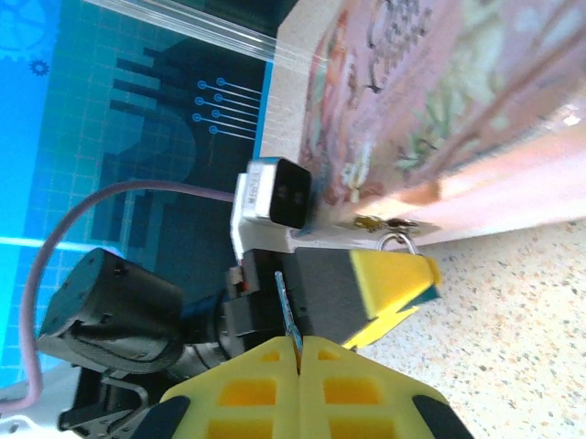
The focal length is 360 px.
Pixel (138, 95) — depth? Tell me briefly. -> Depth: 730 mm.
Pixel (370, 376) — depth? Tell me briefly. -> Depth: 71 mm.
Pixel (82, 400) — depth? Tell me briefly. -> Depth: 257 mm.
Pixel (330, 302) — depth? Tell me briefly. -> Depth: 177 mm.
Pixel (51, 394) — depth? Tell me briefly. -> Depth: 262 mm.
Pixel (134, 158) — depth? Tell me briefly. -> Depth: 728 mm.
